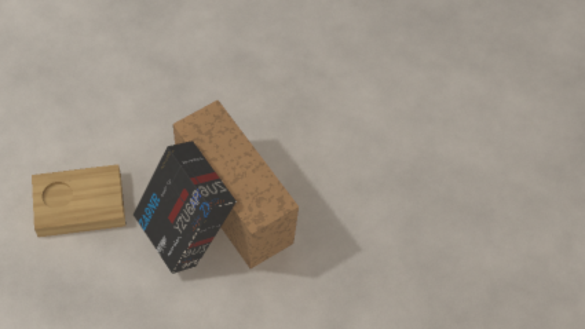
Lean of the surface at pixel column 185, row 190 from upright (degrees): 28 deg
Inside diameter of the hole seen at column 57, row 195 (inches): 0.9 inches
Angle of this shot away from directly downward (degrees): 30 deg
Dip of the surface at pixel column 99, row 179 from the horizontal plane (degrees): 0 deg
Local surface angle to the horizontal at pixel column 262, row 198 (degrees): 0 deg
